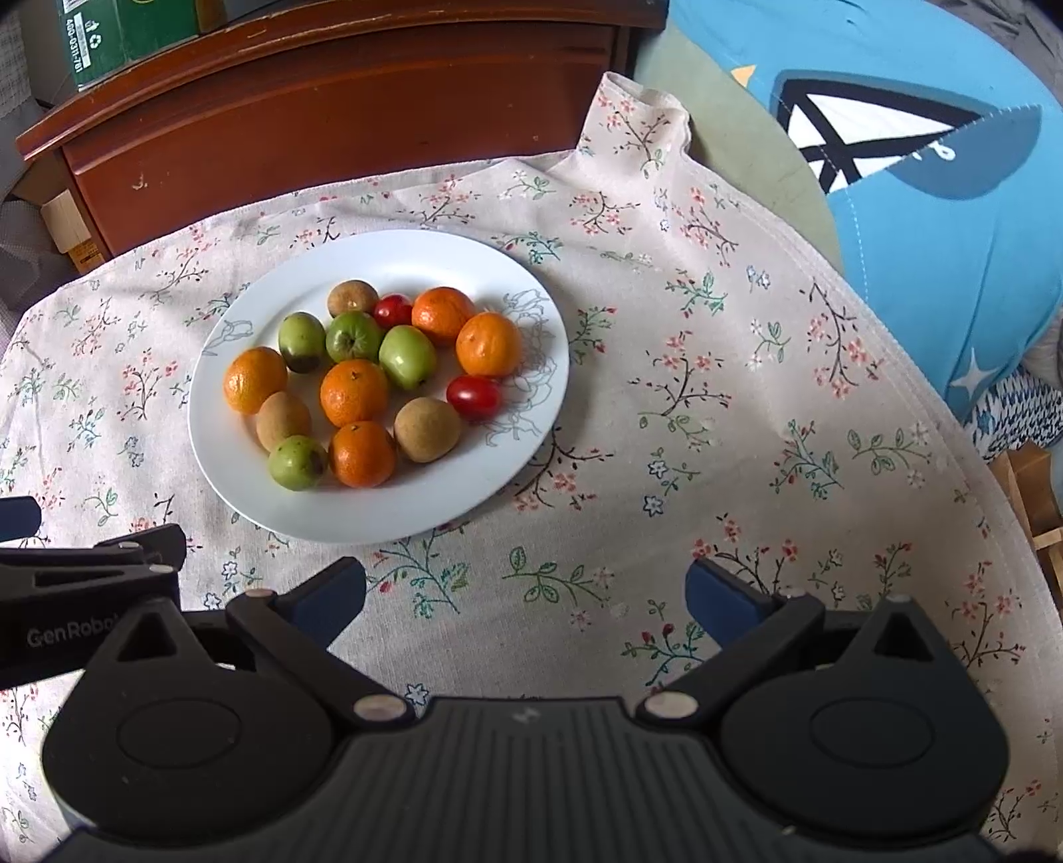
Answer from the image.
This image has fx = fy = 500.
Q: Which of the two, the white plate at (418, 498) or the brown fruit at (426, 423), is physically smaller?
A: the brown fruit
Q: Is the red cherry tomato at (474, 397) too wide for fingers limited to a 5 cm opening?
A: no
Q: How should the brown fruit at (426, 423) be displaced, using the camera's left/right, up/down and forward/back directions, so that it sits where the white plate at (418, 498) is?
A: left 0.3 cm, then down 3.2 cm, then forward 0.0 cm
